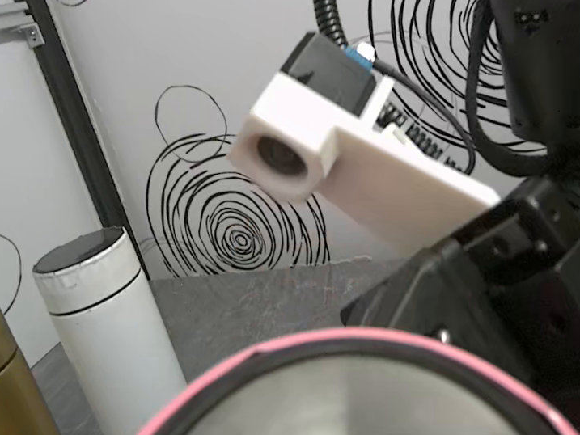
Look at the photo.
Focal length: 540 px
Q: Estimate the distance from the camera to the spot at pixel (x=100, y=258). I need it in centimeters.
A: 38.4
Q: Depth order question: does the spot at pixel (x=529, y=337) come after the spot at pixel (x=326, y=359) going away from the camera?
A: yes
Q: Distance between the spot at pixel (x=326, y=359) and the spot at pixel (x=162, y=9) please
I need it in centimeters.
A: 76.0
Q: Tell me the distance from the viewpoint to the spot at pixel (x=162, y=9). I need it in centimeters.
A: 76.3
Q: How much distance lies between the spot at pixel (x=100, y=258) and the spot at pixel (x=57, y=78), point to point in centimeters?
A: 57.2
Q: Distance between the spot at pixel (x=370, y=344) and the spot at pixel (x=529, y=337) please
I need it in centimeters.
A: 8.8
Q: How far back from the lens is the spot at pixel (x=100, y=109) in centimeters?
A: 88.4
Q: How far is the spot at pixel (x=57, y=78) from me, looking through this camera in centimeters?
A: 85.8
